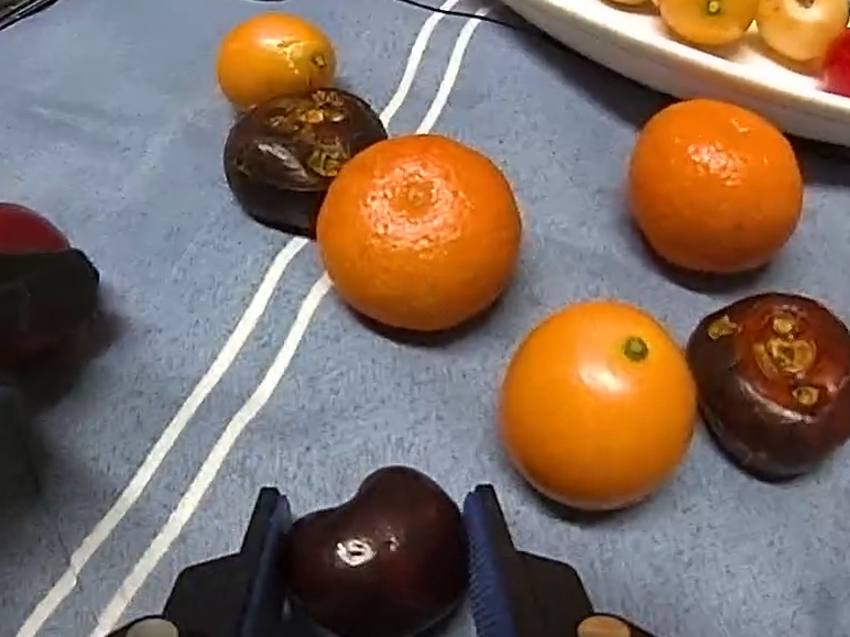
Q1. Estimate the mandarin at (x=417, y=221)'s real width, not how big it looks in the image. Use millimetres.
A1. Approximately 43 mm

